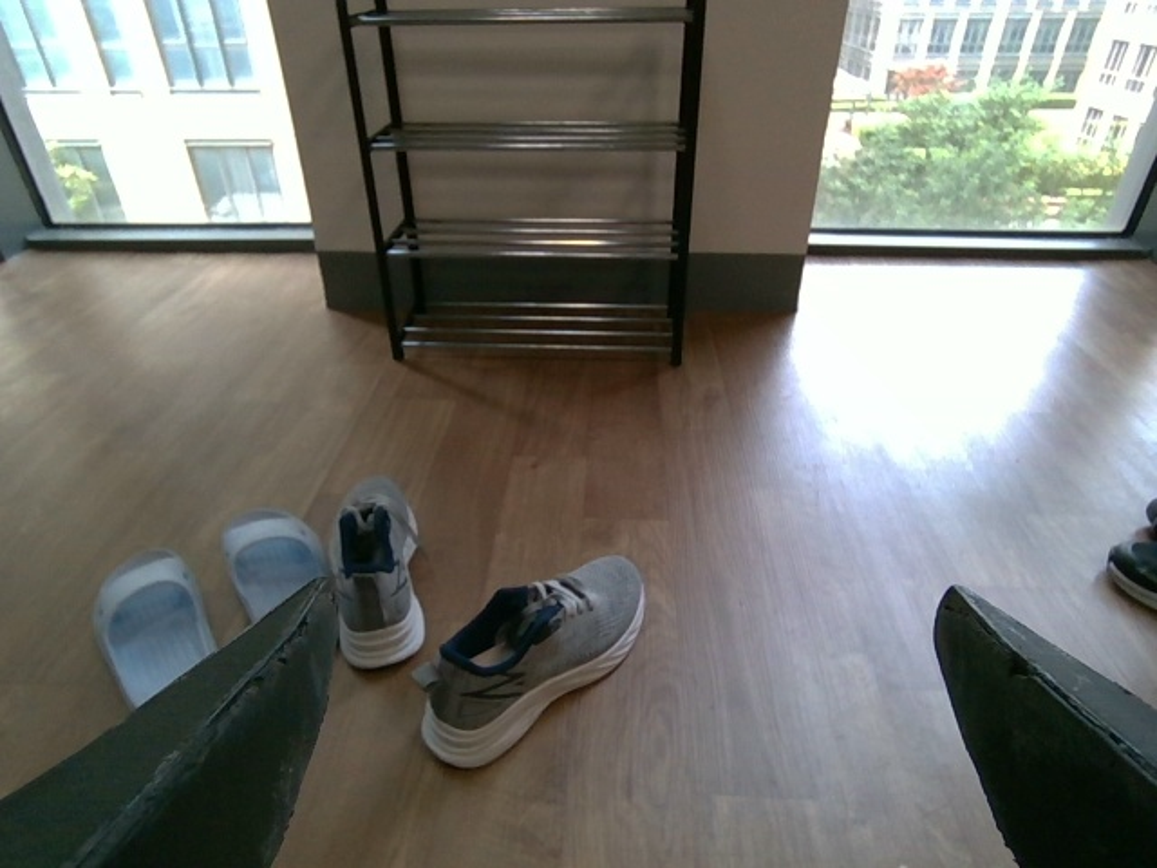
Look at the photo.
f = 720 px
To bring the angled sneaker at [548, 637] over to the rack at [416, 248], does the robot need to move it down or up in the image?
up

Measured from the camera, is the rack at [416, 248] farther or closer than the angled sneaker?
farther

